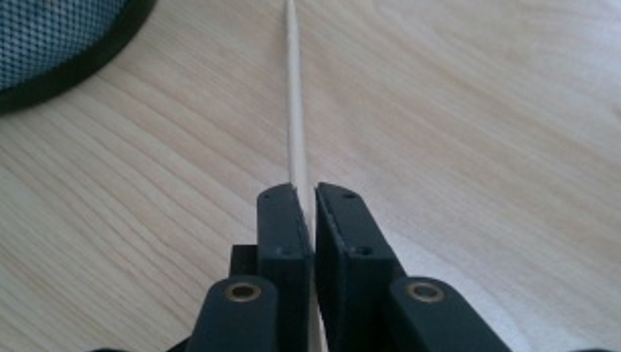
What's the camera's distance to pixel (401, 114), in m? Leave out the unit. 0.198
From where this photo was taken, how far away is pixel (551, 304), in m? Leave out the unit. 0.161
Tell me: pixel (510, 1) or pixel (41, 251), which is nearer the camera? pixel (41, 251)
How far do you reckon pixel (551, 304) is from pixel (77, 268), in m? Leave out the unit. 0.180
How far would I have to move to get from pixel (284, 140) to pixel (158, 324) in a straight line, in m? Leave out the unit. 0.092
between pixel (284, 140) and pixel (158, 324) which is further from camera pixel (284, 140)
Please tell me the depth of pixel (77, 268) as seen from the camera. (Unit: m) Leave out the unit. 0.171
